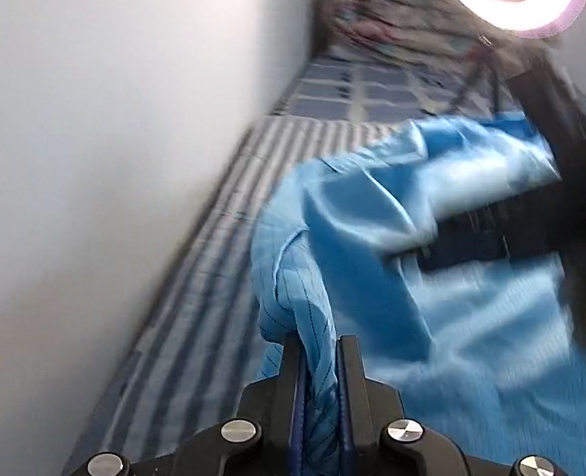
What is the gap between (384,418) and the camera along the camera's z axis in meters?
0.084

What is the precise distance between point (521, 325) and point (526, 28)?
2.001 ft

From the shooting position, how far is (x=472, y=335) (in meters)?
0.318

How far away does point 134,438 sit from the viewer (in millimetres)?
248

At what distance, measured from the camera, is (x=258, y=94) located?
0.709 m

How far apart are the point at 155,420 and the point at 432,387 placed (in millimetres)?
191

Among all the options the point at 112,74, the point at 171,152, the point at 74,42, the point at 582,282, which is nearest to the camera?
the point at 582,282

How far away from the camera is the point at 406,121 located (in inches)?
30.65

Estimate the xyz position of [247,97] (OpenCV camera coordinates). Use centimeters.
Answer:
(-7.3, -21.7, 64.0)

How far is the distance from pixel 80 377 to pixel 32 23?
0.231 meters

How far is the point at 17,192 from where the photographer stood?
19.7 cm

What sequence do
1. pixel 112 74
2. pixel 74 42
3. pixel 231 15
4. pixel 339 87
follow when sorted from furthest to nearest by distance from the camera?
1. pixel 339 87
2. pixel 231 15
3. pixel 112 74
4. pixel 74 42

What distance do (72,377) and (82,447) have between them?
49mm

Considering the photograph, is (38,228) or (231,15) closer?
(38,228)

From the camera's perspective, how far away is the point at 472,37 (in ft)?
3.774

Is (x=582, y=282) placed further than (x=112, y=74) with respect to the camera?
No

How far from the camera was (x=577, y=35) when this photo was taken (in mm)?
1403

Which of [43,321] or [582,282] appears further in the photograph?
[43,321]

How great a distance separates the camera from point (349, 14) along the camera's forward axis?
118.7 cm

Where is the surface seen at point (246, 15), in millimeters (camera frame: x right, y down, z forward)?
(-73, -330, 577)

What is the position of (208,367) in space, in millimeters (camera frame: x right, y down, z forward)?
(-63, 94, 301)

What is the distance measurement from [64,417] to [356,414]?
248mm

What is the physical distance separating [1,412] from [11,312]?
0.058 meters
